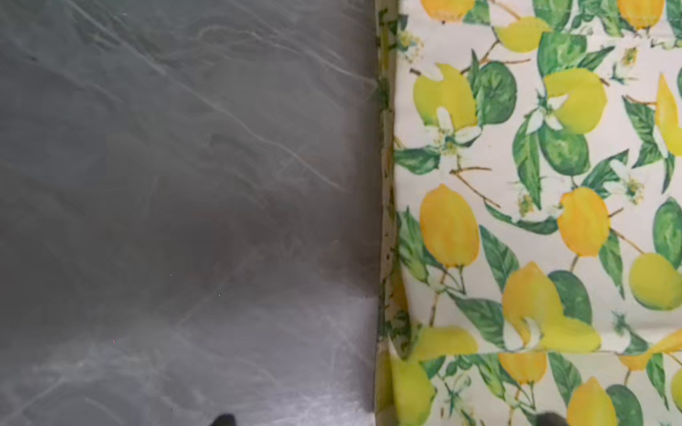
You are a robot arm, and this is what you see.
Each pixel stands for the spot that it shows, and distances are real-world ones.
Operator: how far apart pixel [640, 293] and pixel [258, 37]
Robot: 15.6cm
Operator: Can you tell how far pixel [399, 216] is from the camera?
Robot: 13.6cm
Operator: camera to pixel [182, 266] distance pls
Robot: 14.8cm
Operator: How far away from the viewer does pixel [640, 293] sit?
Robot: 15.1cm
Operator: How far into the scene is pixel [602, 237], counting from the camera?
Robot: 15.3cm
